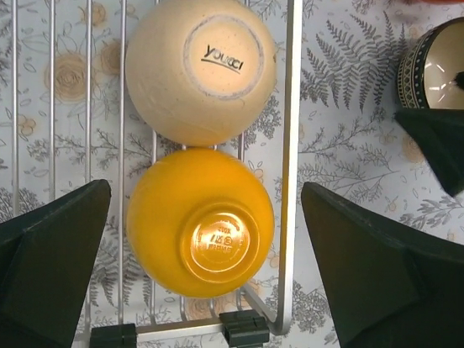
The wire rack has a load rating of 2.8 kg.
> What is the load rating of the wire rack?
2.8 kg
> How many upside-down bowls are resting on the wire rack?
Two bowls
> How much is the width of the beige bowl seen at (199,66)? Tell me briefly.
About 0.10 meters.
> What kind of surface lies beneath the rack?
It is a light surface printed with a pattern of ferns and other plants.
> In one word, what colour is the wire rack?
White
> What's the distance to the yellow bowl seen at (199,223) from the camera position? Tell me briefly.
0.20 meters.
